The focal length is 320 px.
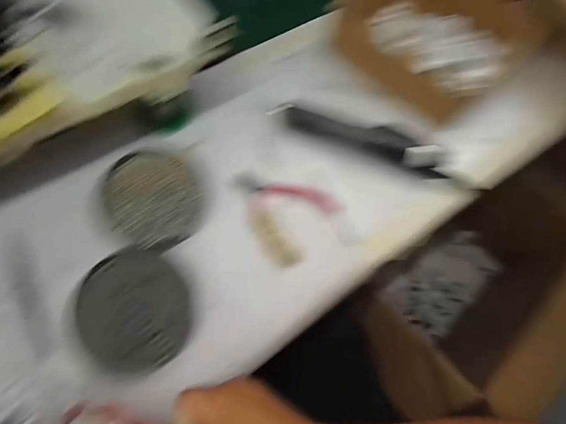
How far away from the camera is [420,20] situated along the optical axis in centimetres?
46.8

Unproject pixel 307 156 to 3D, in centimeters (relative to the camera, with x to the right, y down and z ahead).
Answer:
(3.0, -6.8, 39.2)

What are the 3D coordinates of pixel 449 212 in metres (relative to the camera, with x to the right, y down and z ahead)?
(0.196, 0.000, 0.376)

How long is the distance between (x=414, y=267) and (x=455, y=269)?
121mm

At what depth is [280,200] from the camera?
0.368m

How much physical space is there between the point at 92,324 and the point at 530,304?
98.1cm

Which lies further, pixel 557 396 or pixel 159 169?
pixel 557 396

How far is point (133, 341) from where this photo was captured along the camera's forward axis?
0.297m

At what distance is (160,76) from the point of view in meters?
0.313

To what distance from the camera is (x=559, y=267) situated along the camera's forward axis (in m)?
0.784

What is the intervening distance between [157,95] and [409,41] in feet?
1.201

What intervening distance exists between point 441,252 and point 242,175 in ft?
2.968

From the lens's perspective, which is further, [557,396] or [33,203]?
[557,396]

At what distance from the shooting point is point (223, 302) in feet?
1.038

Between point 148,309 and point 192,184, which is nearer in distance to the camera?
point 148,309

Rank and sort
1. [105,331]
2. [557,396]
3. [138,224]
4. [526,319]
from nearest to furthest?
[105,331] → [138,224] → [557,396] → [526,319]

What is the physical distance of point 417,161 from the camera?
372 millimetres

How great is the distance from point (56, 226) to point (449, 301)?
106.3 centimetres

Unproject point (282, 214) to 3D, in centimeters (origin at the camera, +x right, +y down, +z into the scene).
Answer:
(0.0, 0.3, 36.1)

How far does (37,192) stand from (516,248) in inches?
42.01

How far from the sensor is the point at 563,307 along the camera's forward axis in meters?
0.760

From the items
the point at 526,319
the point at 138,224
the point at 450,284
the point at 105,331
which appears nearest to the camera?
the point at 105,331

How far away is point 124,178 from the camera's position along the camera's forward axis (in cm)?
34.6
